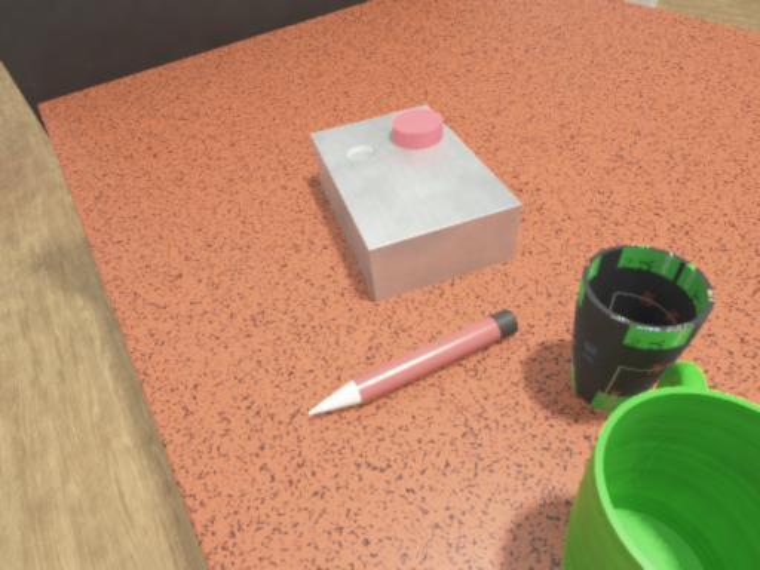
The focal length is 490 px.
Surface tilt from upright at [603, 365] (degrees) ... 6°
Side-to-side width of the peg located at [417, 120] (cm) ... 4 centimetres
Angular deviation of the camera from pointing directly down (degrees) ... 45°
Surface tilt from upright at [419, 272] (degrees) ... 0°
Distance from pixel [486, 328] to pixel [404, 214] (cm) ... 10 centimetres
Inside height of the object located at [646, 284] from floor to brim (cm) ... 8 centimetres
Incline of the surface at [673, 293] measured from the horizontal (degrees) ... 86°
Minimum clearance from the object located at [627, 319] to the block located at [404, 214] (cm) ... 10 centimetres
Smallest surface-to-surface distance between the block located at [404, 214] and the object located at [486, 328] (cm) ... 5 centimetres
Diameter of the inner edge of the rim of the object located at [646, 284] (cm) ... 5 centimetres
